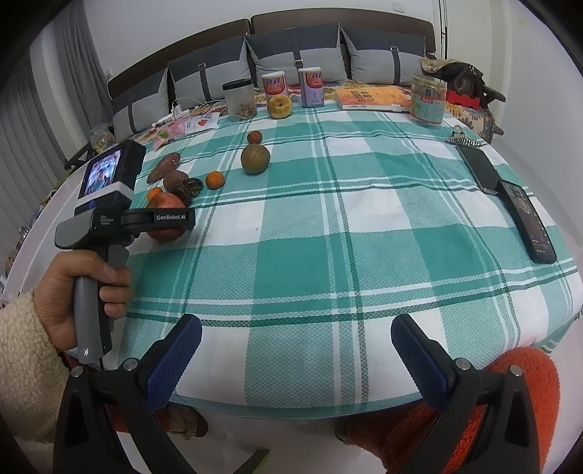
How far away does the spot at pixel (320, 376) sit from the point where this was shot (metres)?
About 0.162 metres.
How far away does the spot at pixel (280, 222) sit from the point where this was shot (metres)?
About 0.271 metres.
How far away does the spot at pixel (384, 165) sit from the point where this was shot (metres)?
About 0.320 metres.
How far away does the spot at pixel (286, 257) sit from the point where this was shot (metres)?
About 0.238 metres.
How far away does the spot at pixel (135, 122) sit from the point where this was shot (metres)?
About 1.105 metres.
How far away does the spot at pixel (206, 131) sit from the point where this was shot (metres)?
About 0.544 metres.
